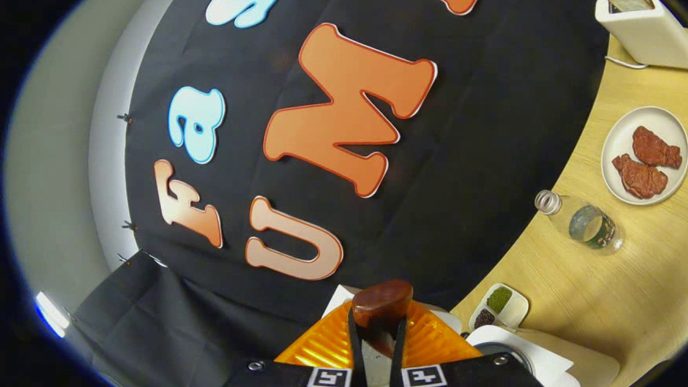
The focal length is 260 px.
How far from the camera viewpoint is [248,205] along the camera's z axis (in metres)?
0.697

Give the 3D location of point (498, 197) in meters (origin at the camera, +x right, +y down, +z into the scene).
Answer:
(0.376, 0.014, 0.541)

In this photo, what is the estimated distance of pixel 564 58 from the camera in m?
0.351

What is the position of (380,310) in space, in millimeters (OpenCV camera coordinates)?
(14, 57, 97)

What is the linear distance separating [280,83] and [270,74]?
4.0cm

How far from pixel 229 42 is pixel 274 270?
81.3 centimetres

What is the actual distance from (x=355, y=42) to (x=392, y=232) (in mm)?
525

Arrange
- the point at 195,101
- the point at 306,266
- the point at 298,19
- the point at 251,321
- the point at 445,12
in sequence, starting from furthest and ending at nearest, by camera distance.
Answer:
the point at 251,321
the point at 306,266
the point at 195,101
the point at 298,19
the point at 445,12

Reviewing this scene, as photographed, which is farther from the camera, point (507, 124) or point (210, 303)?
point (210, 303)

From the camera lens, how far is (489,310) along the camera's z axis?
48.0 cm

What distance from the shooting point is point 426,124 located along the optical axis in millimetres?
508

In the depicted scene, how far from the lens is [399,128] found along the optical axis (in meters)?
0.522

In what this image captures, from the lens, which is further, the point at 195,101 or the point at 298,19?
the point at 195,101

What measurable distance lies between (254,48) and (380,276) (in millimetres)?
785

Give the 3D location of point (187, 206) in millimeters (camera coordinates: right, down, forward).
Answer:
(-553, 56, 769)

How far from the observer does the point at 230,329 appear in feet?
2.549

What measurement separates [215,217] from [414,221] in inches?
24.12

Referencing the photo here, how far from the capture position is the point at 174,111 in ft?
2.059

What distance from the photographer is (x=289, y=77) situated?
51.8 cm

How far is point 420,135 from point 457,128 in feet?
0.281

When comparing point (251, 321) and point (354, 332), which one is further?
point (251, 321)

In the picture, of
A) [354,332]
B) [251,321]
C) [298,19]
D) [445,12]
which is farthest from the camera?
[251,321]

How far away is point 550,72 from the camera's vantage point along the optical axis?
382mm
